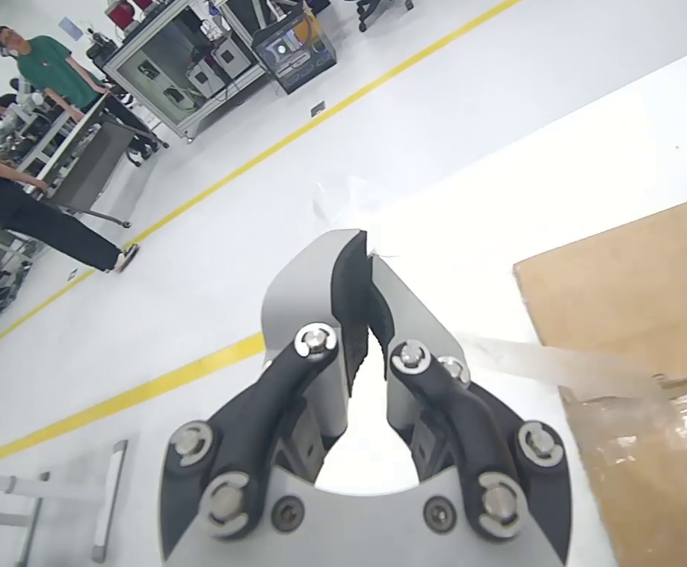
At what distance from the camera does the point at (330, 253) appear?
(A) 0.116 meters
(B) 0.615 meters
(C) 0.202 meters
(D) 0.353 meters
A
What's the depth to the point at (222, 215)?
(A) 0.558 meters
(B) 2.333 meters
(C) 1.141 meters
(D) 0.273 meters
B
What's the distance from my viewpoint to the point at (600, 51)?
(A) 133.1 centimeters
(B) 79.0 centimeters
A
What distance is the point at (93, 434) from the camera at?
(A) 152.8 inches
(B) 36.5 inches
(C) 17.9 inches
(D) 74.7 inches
D
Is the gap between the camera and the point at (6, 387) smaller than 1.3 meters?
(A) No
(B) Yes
A
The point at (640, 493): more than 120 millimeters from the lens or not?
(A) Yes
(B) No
A
